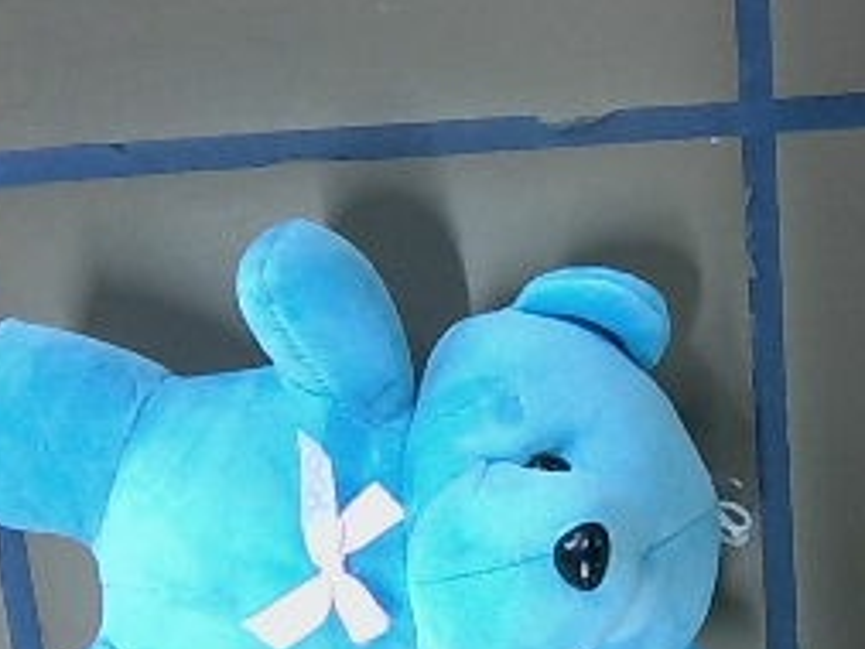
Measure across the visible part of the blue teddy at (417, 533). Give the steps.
True span ≈ 17.1 cm
Opposite edges: (100, 582), (712, 488)
Span in the image = √((712 − 100)² + (582 − 488)²) = 619 px
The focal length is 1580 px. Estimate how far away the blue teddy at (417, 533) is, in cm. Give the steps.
Depth = focal length × true span ÷ span in the image = 1580 × 17.1 ÷ 619 = 43.6 cm
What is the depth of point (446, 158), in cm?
46.4
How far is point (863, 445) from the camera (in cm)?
47.5
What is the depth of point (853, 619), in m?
0.48
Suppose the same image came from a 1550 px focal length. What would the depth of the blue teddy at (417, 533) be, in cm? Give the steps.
Depth = focal length × true span ÷ span in the image = 1550 × 17.1 ÷ 619 = 42.8 cm
